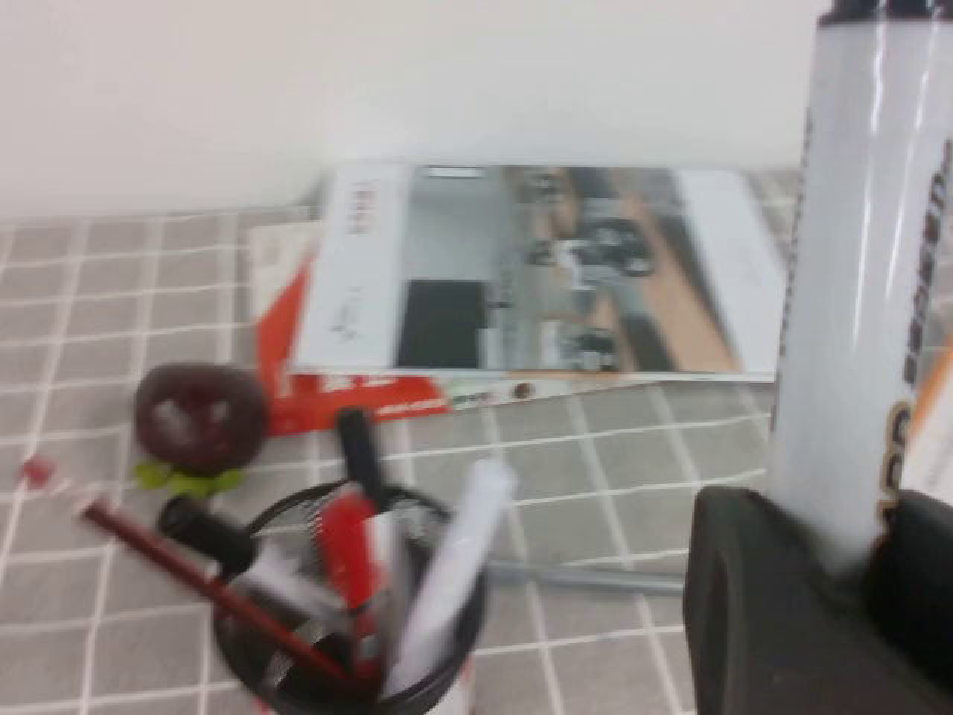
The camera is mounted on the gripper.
A list of the two items meant to run from right to left was accidentally written left to right. Which item heads that mistaken list, the white barrel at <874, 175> or the dark purple fruit at <200, 413>?
=> The dark purple fruit
Sweeping your eyes across from the right edge, would the white barrel be seen after or before the midpoint?
=> Before
After exchanging the two side halves of this picture, would the left half contain the dark purple fruit at <200, 413>?
=> No
If rows were numbered upward starting from the bottom edge, which of the white barrel or the dark purple fruit at <200, 413> would be in a higher-numbered row?
=> The white barrel
